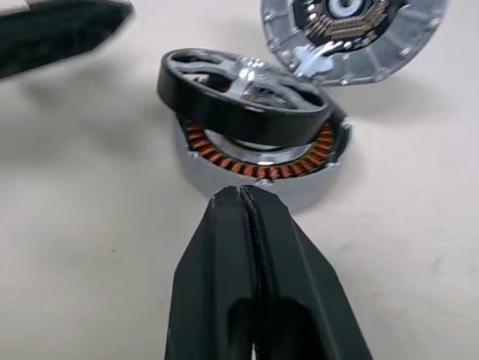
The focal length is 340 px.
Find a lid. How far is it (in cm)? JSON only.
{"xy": [350, 16], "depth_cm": 18.1}
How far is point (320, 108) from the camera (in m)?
0.154
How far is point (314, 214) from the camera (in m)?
0.165
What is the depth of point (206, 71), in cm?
17.9
